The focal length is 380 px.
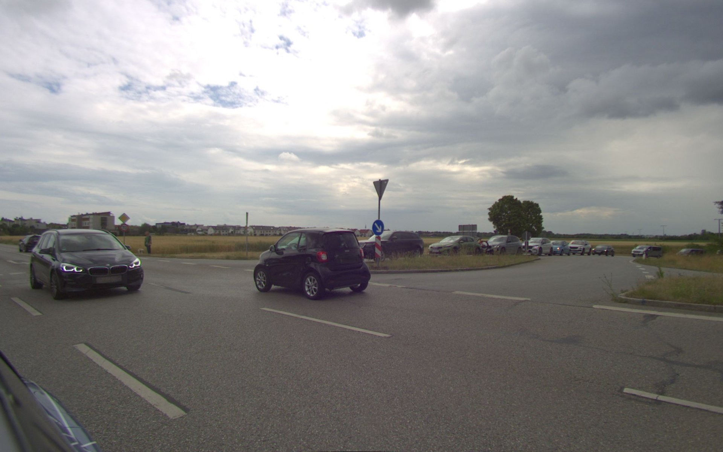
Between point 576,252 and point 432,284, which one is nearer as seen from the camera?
point 432,284

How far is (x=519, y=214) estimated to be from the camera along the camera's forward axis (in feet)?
189

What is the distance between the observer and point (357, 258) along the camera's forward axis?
24.5ft

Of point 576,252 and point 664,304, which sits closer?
point 664,304

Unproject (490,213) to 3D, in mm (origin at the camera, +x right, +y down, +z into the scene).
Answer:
(20959, -1685, 58282)

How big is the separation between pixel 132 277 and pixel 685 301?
11.6 m

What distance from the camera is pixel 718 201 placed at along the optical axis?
3015cm

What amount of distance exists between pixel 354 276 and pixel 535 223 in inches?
2417

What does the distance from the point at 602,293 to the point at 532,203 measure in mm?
59493

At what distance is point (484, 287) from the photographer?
9595 mm

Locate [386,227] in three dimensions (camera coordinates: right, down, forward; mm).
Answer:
(1101, 86, 13674)

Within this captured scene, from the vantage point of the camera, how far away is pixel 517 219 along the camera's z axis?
57422mm

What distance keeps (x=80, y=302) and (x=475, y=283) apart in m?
9.66

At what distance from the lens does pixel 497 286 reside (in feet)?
31.8

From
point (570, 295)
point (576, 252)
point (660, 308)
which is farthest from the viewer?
point (576, 252)

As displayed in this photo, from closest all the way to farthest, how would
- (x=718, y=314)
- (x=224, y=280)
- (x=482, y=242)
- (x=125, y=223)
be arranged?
(x=718, y=314)
(x=224, y=280)
(x=482, y=242)
(x=125, y=223)

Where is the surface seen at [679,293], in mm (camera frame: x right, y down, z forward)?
(6020, 1251, 6998)

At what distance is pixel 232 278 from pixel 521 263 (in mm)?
14944

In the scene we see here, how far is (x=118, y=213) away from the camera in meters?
29.3

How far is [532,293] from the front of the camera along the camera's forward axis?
8.45 m

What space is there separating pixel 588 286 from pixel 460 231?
28.6 m

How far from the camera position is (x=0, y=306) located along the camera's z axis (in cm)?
801

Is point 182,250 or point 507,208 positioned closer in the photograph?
point 182,250
